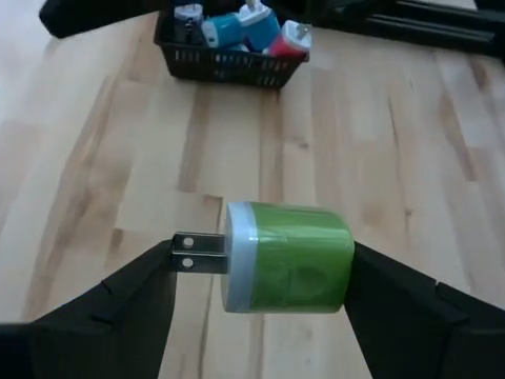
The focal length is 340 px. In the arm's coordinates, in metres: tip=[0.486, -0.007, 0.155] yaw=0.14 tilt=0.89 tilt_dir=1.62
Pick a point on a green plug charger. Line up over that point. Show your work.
Green plug charger: at (295, 261)
Going straight down, the gripper lands at: (260, 252)
Error right in the image ≈ 0.004 m
Error up in the image ≈ -0.011 m
Image right, in the arm's axes = (cos(yaw), sin(yaw)) = (cos(0.14), sin(0.14)) = (0.990, 0.140)
Image up, in the arm's axes = (-sin(yaw), cos(yaw)) = (-0.140, 0.990)
Move = error right × image right + error up × image up = 0.004 × (0.990, 0.140) + (-0.011) × (-0.140, 0.990) = (0.005, -0.010) m
Goal = tip + move = (0.486, -0.007) + (0.005, -0.010) = (0.491, -0.017) m
Distance to move = √(0.005² + (-0.010)²) = 0.011 m
Lined up before moving (within 0.02 m)? 0.011 < 0.02, so yes
